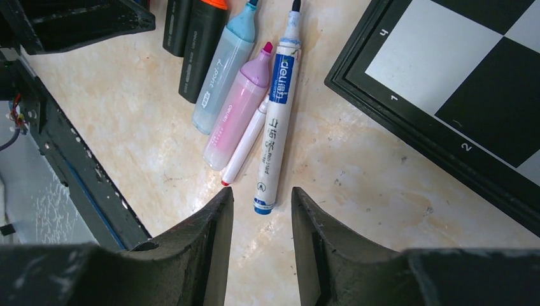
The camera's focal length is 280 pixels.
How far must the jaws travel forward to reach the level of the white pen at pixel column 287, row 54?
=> 6.6 cm
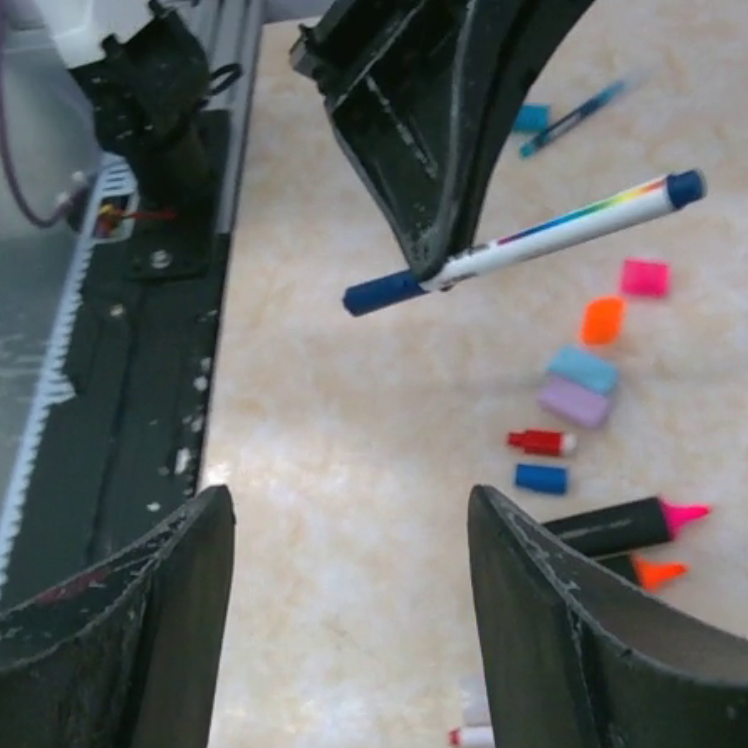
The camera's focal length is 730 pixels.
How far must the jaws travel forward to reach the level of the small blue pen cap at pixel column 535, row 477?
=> 16.2 cm
